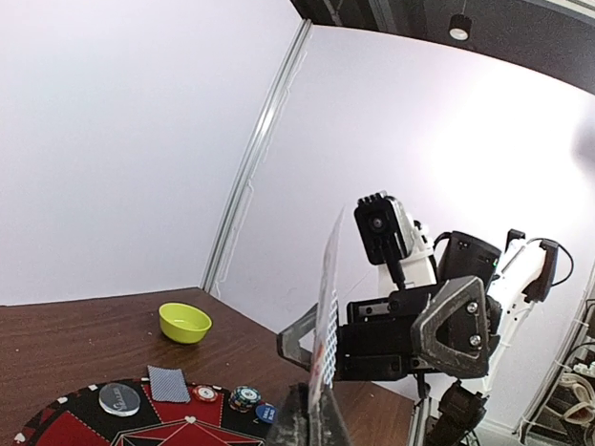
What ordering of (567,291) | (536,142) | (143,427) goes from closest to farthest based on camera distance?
(143,427), (567,291), (536,142)

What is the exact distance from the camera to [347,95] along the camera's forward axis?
86.7cm

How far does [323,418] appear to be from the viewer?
68 mm

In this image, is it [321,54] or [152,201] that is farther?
[321,54]

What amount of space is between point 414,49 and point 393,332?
85.1 centimetres

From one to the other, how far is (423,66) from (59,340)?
104.7cm

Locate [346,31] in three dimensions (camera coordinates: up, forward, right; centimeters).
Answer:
(60.7, 88.8, 15.0)

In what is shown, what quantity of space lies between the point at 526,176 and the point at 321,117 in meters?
0.583

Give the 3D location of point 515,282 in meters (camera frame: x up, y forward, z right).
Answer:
(-0.078, 0.362, 0.294)

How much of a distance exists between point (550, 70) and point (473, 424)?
2510mm

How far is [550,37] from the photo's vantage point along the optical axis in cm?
150.6

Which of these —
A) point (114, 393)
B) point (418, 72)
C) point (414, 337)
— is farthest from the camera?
point (418, 72)

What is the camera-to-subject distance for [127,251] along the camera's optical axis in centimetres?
68.2

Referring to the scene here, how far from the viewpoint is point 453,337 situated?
17.3 cm

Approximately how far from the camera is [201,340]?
646mm

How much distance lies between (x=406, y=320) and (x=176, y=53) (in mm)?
695

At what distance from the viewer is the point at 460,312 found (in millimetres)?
177

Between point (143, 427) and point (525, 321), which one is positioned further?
point (525, 321)

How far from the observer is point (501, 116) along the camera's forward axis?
0.679m

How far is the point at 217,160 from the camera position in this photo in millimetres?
871

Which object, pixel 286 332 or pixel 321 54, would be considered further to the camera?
pixel 321 54

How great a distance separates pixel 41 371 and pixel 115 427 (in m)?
0.150

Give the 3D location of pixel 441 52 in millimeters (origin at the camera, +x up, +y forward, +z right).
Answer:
(484, 756, 400)
